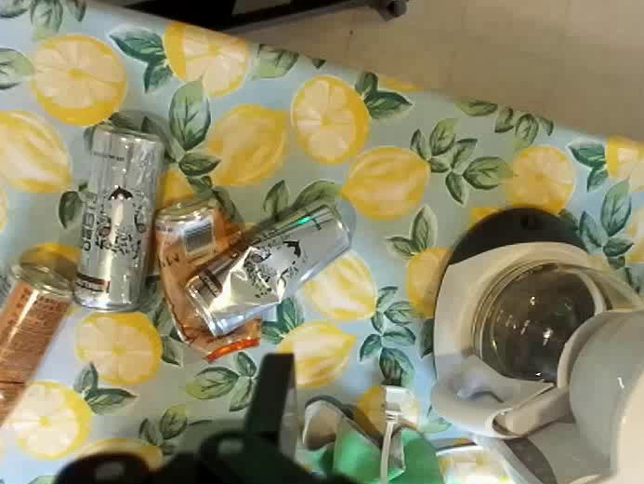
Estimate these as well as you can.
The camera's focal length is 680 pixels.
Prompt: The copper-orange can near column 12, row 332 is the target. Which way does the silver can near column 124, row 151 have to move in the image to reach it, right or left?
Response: Left

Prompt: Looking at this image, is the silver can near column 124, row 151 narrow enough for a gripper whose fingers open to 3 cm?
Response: No

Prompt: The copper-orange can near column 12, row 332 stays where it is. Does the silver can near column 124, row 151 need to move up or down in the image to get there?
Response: Down

